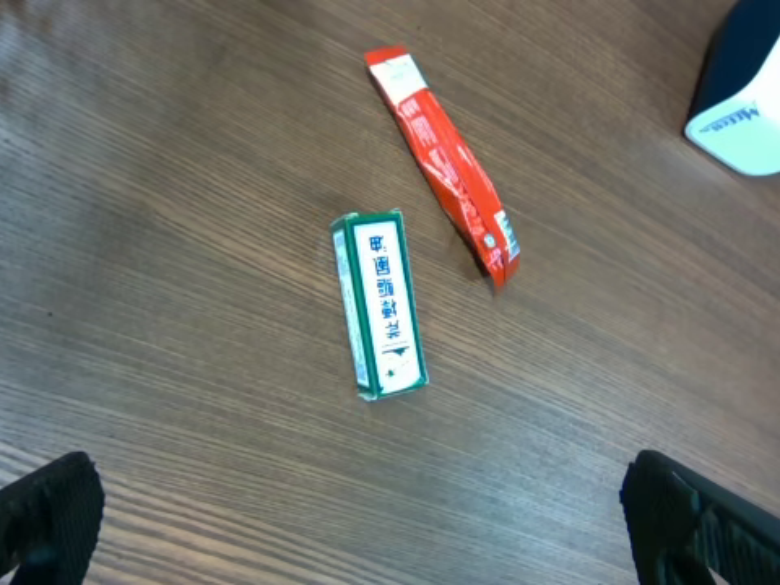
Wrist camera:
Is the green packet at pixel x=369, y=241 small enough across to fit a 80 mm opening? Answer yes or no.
yes

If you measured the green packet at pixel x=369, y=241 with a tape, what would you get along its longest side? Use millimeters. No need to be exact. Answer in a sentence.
The overall length of the green packet at pixel x=369, y=241 works out to 93 mm.

